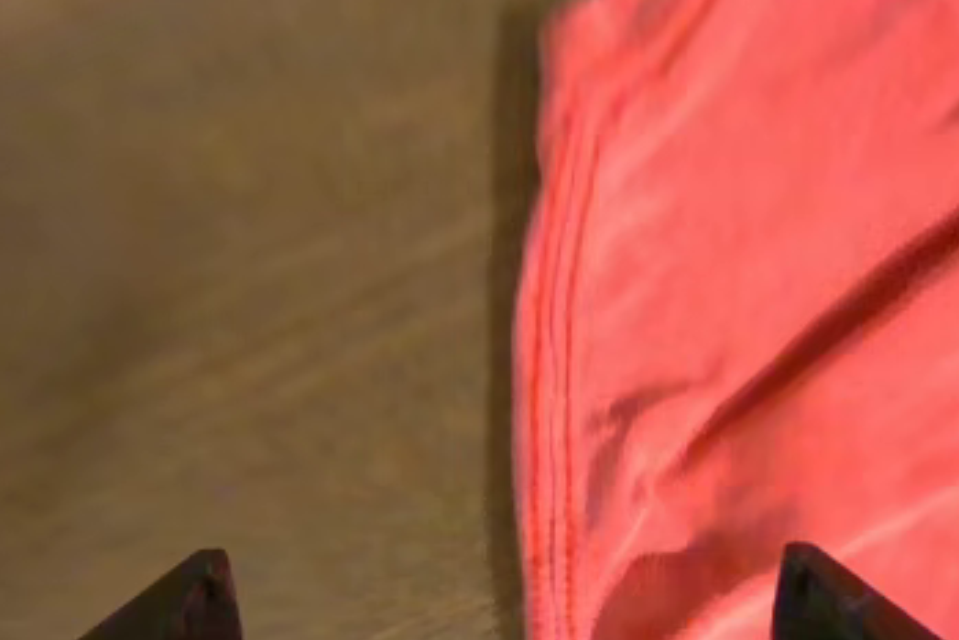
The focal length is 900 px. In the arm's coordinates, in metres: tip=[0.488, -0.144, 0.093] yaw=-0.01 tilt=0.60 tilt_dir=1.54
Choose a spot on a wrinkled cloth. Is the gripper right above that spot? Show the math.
Wrinkled cloth: at (954, 306)
Going straight down, the gripper lands at: (504, 502)
Gap right in the picture ≈ 0.099 m
Gap up in the picture ≈ 0.042 m
Picture right, in the arm's axes = (cos(yaw), sin(yaw)) = (cos(-0.01), sin(-0.01)) = (1.000, -0.010)
Picture up, in the arm's axes = (-sin(yaw), cos(yaw)) = (0.010, 1.000)
Move = gap right × picture right + gap up × picture up = 0.099 × (1.000, -0.010) + 0.042 × (0.010, 1.000) = (0.099, 0.041) m
New position = tip + move = (0.488, -0.144) + (0.099, 0.041) = (0.587, -0.103) m
Length of the move = √(0.099² + 0.041²) = 0.107 m
Lined up (within 0.02 m)? 0.107 ≥ 0.02, so no
